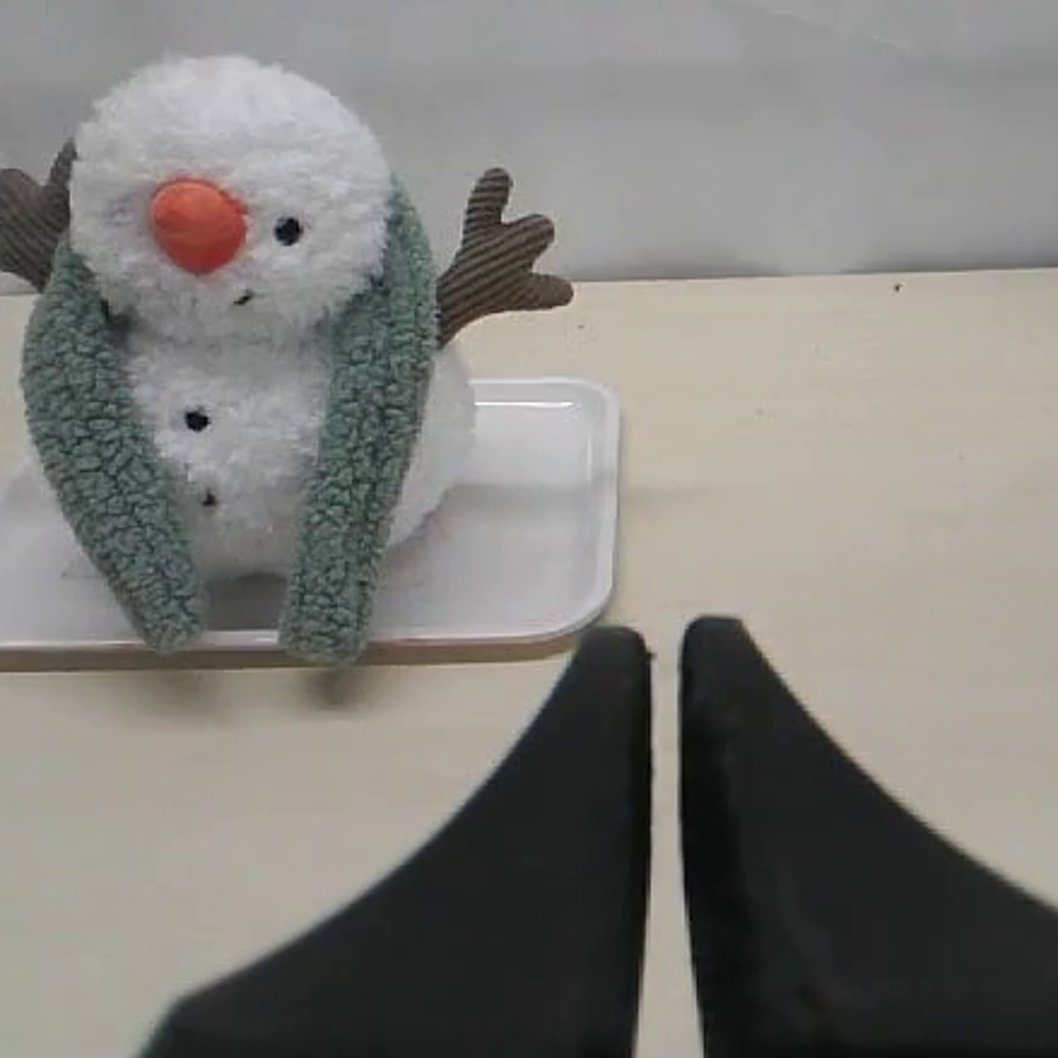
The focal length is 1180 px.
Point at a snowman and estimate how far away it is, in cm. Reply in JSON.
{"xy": [251, 406], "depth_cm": 39.8}
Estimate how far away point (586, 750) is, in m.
0.088
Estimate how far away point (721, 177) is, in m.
0.683
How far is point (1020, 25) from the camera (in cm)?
63.8
